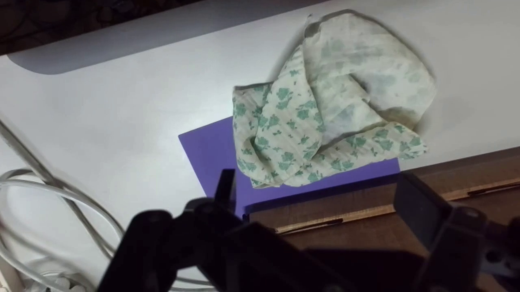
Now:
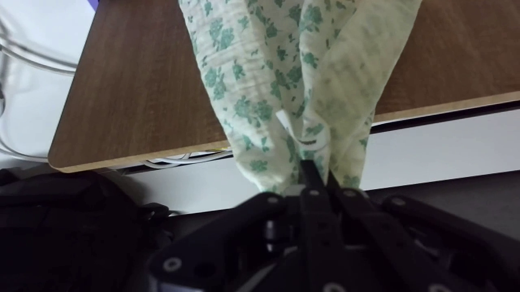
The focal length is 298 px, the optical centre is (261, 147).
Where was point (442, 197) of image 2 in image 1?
out of view
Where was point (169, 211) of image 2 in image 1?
out of view
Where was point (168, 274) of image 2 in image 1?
on the gripper
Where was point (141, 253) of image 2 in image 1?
out of view
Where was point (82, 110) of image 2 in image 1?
out of view
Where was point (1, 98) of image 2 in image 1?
out of view
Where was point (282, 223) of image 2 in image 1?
on the gripper
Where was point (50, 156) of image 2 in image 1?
out of view
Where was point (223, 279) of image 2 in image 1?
on the gripper
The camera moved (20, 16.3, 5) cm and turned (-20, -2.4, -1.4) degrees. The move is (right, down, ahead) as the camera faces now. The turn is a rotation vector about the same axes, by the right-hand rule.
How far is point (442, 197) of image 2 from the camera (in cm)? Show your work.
Match in image 1: out of view, so can't triangulate
Estimated depth ≈ 59.4 cm
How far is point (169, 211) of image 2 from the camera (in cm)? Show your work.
Match in image 1: out of view, so can't triangulate
Estimated depth ≈ 71.6 cm
